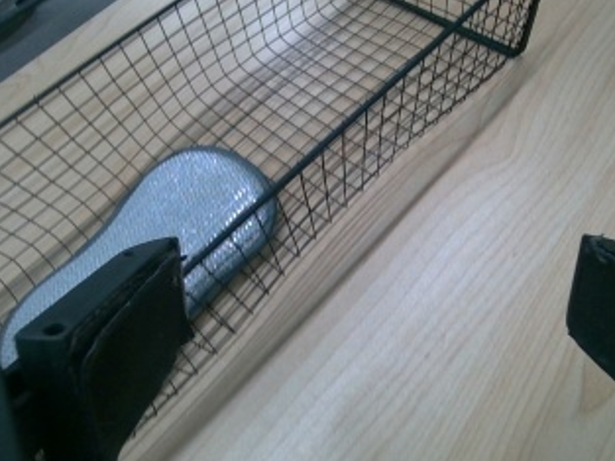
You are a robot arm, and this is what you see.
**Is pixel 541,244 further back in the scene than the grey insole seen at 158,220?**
no

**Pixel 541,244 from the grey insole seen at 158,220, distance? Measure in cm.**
20.8 cm

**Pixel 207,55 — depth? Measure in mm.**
335 mm

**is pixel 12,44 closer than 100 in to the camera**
yes

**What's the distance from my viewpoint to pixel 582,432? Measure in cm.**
17.2 cm

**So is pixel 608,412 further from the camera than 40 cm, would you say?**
no

